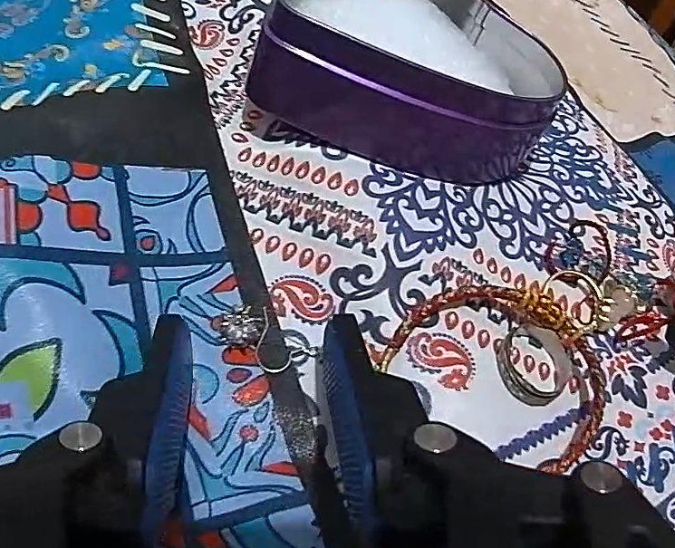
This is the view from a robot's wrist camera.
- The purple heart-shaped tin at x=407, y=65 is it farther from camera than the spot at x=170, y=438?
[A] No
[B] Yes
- B
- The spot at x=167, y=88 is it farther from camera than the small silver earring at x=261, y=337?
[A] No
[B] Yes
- B
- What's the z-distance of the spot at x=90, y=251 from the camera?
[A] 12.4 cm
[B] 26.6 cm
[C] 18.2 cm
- A
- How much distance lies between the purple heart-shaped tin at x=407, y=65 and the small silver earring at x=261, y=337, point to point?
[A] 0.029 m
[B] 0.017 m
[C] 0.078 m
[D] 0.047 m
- C
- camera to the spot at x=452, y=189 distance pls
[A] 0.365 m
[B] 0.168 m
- B
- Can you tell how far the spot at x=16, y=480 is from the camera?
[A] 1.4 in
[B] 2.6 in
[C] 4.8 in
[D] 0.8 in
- B
